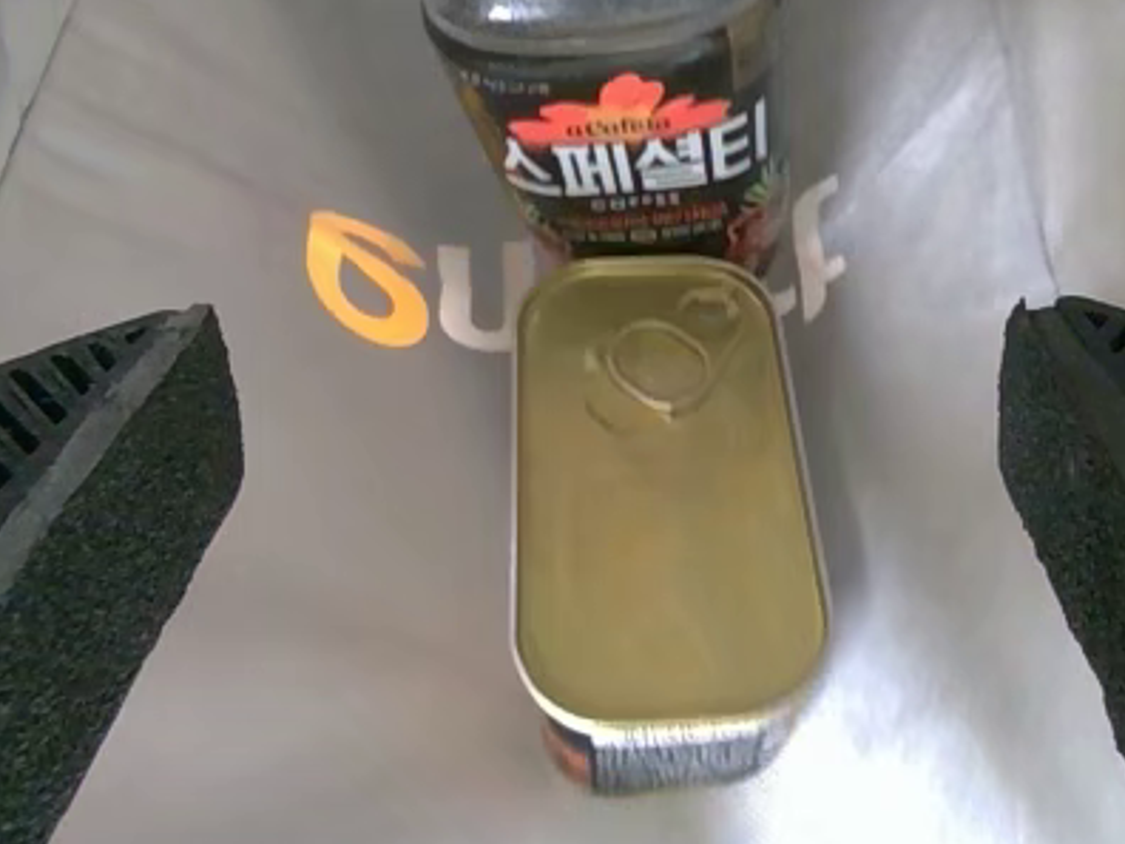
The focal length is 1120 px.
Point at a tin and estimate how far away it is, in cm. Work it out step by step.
Pixel: (669, 535)
Edges: (670, 257), (670, 788)
Apparent size = 788 - 257 = 531 px
True size ≈ 10.7 cm
Distance from the camera = focal length × true size / apparent size = 1120 × 10.7 / 531 = 22.6 cm
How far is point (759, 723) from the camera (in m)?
0.19
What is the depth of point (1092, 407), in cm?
9.4
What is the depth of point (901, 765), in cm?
23.7
